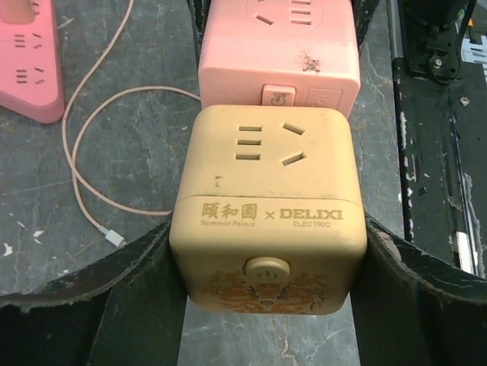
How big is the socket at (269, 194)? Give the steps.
Physical size ≈ 6.9 cm
Edge pixels: (266, 313), (272, 106)
Apparent size = sqrt((272 - 266)^2 + (313 - 106)^2) = 207 px
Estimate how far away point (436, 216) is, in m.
0.371
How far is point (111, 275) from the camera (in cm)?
8.1
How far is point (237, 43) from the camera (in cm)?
13.4
